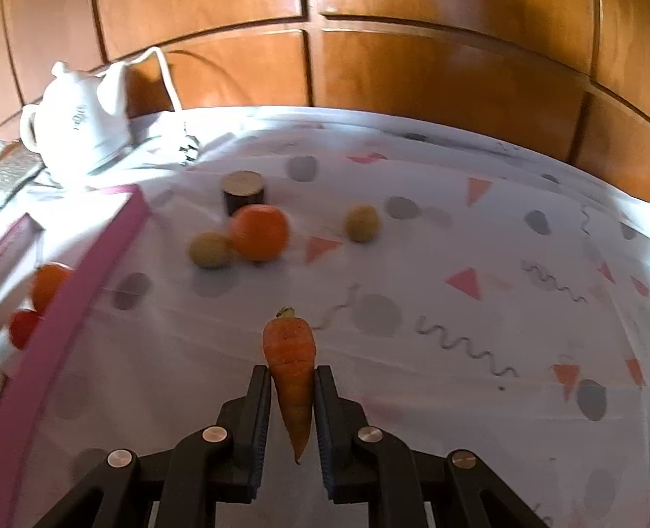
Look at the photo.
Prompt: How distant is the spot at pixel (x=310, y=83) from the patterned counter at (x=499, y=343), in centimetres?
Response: 38.8

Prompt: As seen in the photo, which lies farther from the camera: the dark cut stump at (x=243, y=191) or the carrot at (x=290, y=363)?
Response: dark cut stump

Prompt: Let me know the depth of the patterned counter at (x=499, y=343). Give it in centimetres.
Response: 16.0

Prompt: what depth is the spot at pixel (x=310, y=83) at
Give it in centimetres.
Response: 38.1

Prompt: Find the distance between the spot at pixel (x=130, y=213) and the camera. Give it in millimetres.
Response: 216

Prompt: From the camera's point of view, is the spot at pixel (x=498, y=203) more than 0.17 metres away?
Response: yes

